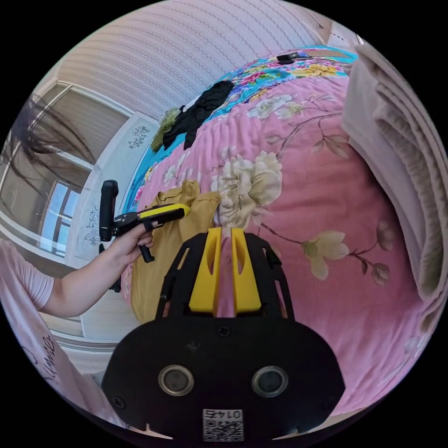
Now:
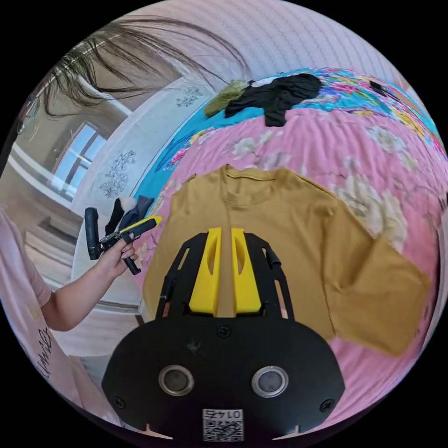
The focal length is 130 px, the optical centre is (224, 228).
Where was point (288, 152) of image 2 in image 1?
[191, 166]
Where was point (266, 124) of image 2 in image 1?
[184, 148]
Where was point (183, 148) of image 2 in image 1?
[141, 186]
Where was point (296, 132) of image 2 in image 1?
[197, 147]
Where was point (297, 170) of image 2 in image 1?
[195, 178]
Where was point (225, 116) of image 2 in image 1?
[164, 148]
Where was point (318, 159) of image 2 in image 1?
[206, 162]
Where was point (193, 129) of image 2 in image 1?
[146, 166]
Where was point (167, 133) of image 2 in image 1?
[128, 176]
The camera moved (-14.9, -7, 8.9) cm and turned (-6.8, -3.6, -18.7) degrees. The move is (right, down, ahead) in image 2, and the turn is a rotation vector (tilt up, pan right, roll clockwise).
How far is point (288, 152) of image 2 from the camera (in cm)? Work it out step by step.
Match in image 1: (191, 166)
Lens distortion: too large to triangulate
Depth by eye ≈ 24.4 cm
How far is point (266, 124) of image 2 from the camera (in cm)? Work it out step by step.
Match in image 1: (184, 148)
Lens distortion: too large to triangulate
Depth by eye ≈ 32.7 cm
